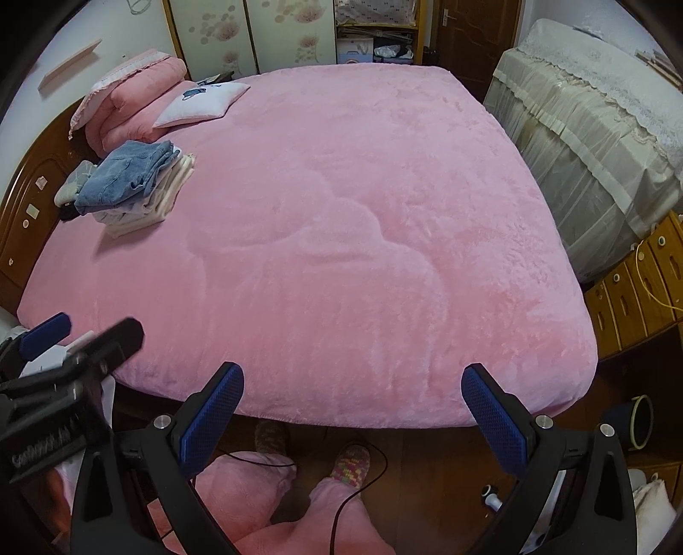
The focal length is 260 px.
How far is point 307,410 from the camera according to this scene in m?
0.255

